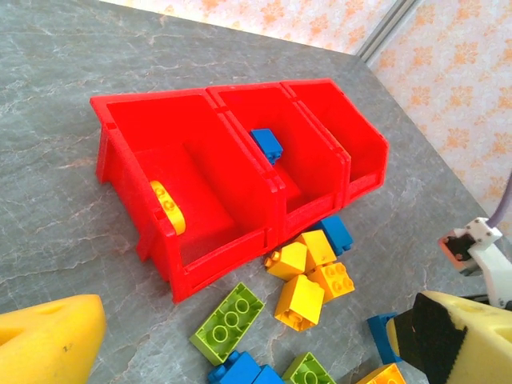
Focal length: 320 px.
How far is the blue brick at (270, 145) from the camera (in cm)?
41.8
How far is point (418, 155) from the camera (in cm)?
65.9
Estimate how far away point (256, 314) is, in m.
0.279
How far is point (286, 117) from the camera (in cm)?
41.1
